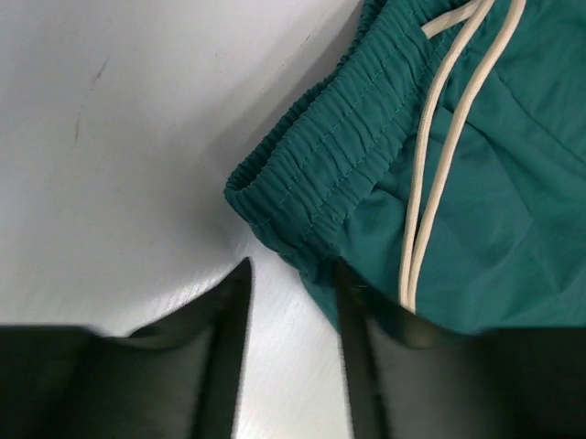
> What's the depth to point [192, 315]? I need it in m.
Estimated at 0.089 m.
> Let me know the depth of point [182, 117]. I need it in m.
Close to 0.132 m.
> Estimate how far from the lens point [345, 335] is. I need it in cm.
Point [345, 335] sits about 10.8 cm away.
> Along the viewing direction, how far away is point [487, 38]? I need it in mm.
159 mm or so.
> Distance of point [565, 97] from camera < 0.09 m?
No
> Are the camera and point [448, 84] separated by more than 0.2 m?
No
